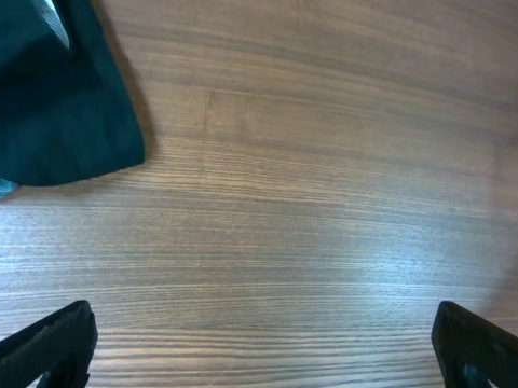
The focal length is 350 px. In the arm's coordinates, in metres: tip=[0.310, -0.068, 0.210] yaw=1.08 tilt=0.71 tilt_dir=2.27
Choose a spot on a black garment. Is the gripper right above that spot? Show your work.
Black garment: at (30, 124)
Going straight down, the gripper lands at: (187, 280)
Offset right in the picture: about -0.116 m
Offset up in the picture: about 0.107 m
Picture right, in the arm's axes = (cos(yaw), sin(yaw)) = (cos(1.08), sin(1.08)) = (0.471, 0.882)
Picture up, in the arm's axes = (-sin(yaw), cos(yaw)) = (-0.882, 0.471)
Move = offset right * picture right + offset up * picture up = -0.116 * (0.471, 0.882) + 0.107 * (-0.882, 0.471) = (-0.149, -0.052) m
New position = tip + move = (0.310, -0.068) + (-0.149, -0.052) = (0.161, -0.120) m
Distance to move = sqrt((-0.149)^2 + (-0.052)^2) = 0.158 m
Lined up (within 0.02 m)? 0.158 >= 0.02, so no
